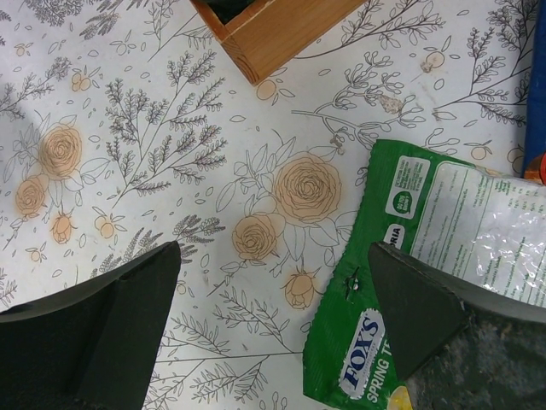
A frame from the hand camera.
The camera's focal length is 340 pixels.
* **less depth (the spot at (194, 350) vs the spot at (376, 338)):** the spot at (376, 338)
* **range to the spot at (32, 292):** 0.235 m
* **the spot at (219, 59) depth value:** 0.210 m
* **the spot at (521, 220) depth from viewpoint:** 0.133 m
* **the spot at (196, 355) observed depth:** 0.199 m
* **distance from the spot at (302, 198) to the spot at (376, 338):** 0.081 m
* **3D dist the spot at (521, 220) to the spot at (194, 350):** 0.181 m
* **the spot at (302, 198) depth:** 0.189 m
